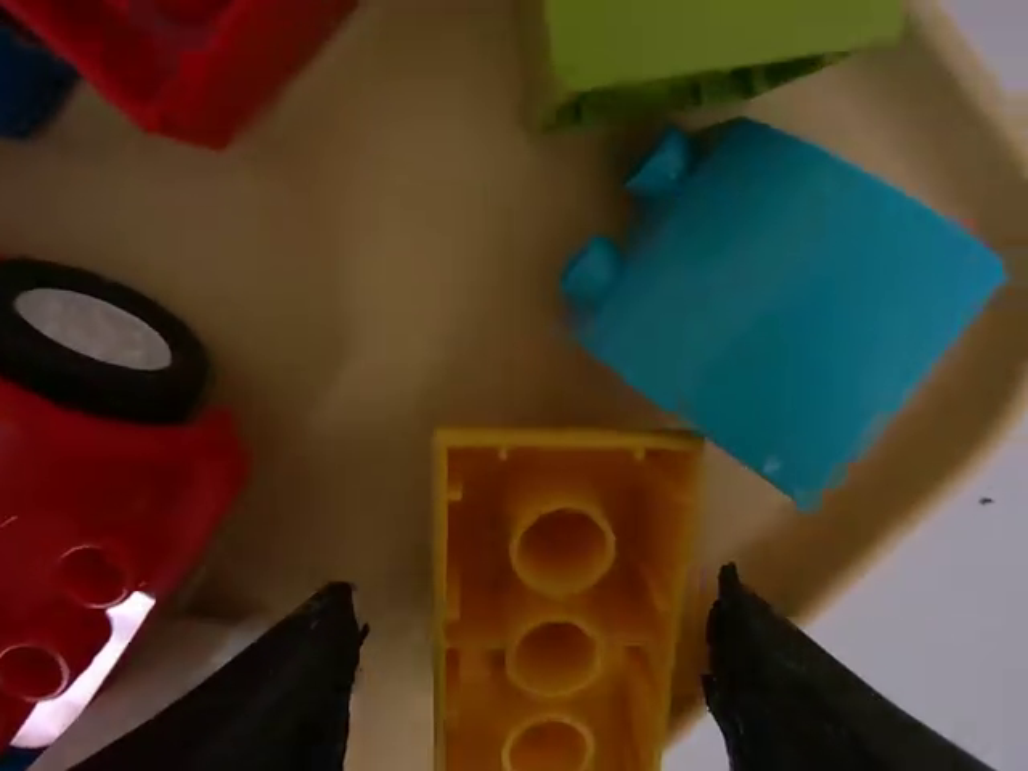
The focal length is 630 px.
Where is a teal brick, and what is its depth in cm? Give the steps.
Pixel: (795, 296)
Edge pixels: (626, 185), (914, 390)
Size in pixels = √((914 - 626)² + (390 - 185)²) = 354 px
Physical size ≈ 4.2 cm
Depth = focal length × physical size / size in pixels = 630 × 4.2 / 354 = 7.5 cm
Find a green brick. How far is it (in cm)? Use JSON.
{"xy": [707, 40], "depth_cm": 5.6}
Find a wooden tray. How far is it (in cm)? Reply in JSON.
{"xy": [370, 208], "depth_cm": 8.7}
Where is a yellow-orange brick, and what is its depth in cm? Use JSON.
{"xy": [553, 611], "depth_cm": 8.1}
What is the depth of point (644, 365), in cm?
7.4
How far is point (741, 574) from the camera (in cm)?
10.7
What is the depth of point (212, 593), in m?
0.102
